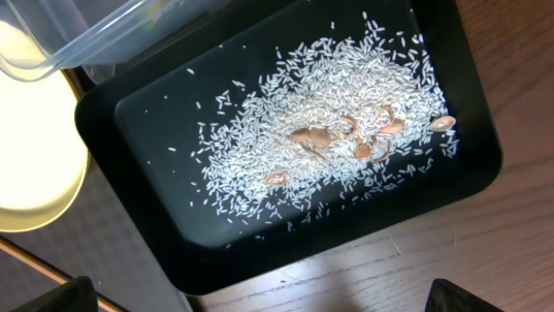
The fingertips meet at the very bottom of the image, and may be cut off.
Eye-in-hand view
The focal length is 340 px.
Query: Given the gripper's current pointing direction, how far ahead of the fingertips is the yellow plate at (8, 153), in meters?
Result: Still 0.216m.
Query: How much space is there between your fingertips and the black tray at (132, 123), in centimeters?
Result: That's about 23.5cm.
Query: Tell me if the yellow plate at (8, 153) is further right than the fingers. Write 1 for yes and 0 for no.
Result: 0
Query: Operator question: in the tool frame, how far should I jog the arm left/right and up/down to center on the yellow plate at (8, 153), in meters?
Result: You'd move 0.230m to the left and 0.030m down.
